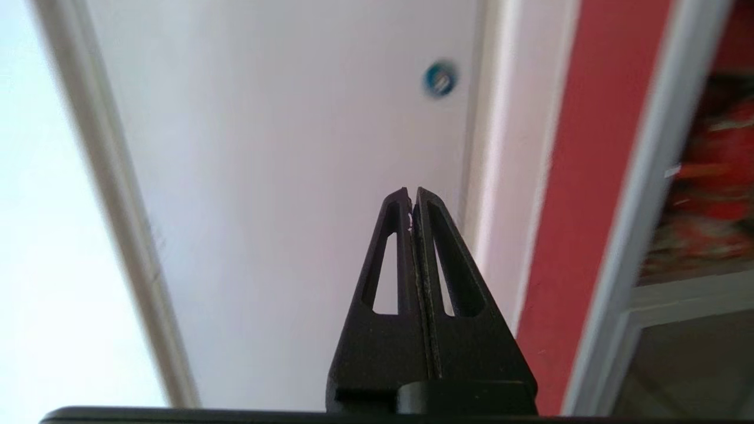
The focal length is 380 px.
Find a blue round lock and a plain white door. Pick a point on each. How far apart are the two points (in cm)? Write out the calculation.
Blue round lock: pixel (439, 78), depth ≈ 57.7 cm
Plain white door: pixel (283, 146), depth ≈ 57.1 cm
Offset across the image ≈ 25.6 cm
Depth offset = 57.7 - 57.1 = 0.6 cm
Total distance = sqrt(offset across the image^2 + depth offset^2) = sqrt(25.6^2 + 0.6^2) = 25.6 cm
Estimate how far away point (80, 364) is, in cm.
61.6
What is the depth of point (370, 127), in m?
0.586
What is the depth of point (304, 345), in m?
0.722
